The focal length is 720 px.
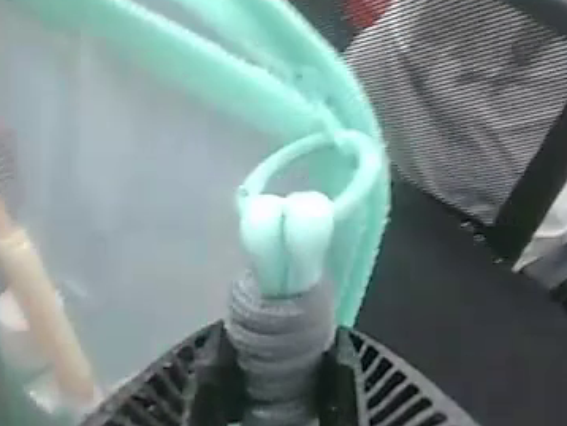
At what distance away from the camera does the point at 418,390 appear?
102 mm

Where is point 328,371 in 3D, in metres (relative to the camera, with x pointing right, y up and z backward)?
(0.008, -0.026, -0.119)

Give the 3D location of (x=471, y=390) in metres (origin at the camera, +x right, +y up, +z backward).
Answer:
(0.101, -0.095, -0.381)

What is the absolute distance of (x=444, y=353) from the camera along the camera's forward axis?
0.398m

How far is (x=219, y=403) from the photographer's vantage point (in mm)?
112

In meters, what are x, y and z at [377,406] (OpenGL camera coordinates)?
(0.013, -0.027, -0.101)

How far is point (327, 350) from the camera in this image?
121mm

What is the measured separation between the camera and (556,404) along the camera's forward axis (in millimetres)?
394

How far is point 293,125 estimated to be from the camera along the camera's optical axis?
14.6 centimetres

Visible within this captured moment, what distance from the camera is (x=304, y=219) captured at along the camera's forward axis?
110 millimetres

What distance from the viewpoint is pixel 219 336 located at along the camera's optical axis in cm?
11.7

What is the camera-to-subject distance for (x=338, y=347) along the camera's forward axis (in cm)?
12.0
